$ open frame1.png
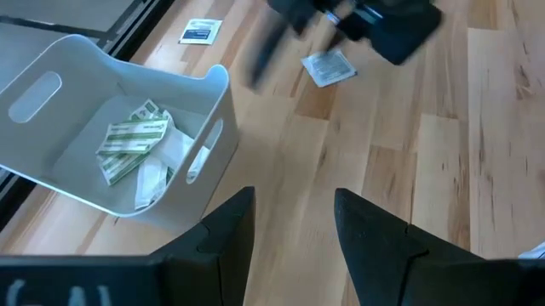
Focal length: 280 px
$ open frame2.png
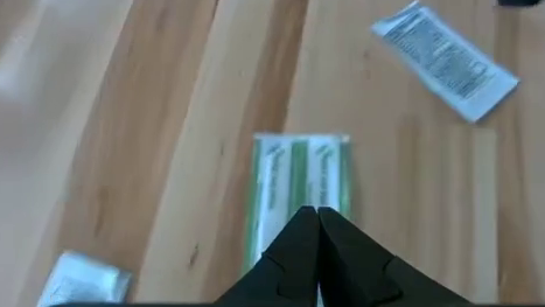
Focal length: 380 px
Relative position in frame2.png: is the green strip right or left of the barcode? left
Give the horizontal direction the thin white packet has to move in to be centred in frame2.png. left
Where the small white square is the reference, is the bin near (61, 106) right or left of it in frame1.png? left
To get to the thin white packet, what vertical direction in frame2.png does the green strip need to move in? up
